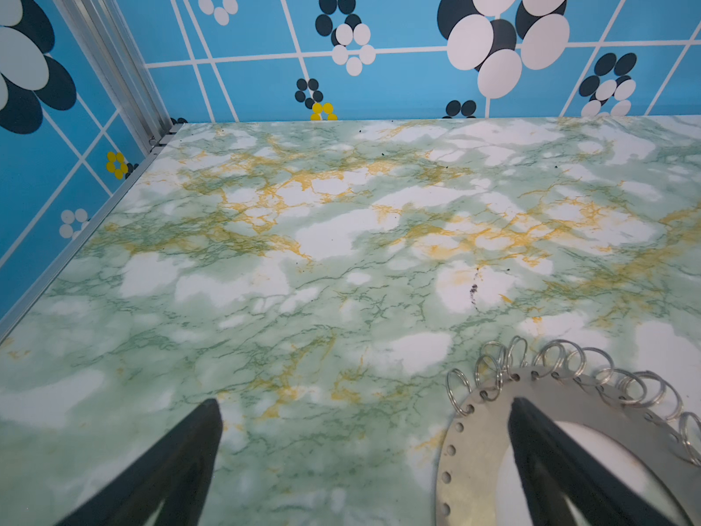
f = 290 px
<question>The surface at <530, 66> is how far from the surface at <118, 255>? Answer in a sentence.</question>
<answer>The vector from the surface at <118, 255> to the surface at <530, 66> has a length of 19.3 inches.</answer>
<question>The surface at <130, 372> is how far from the surface at <540, 369>? Answer in a sentence.</question>
<answer>The vector from the surface at <540, 369> to the surface at <130, 372> has a length of 9.9 inches.</answer>
<question>The surface at <626, 444> is how far from the surface at <234, 440>? Answer in a sentence.</question>
<answer>The vector from the surface at <234, 440> to the surface at <626, 444> has a length of 8.1 inches.</answer>
